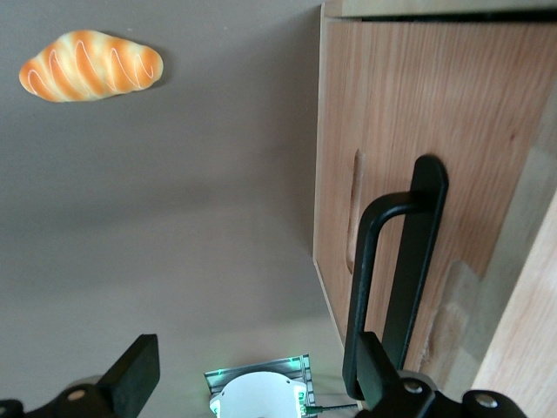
forward distance from the gripper tips along the tool axis to the handle (inches):
0.6
alignment offset from the gripper axis to the handle (inches; use signs: + is right and up):
(3.3, 2.2)
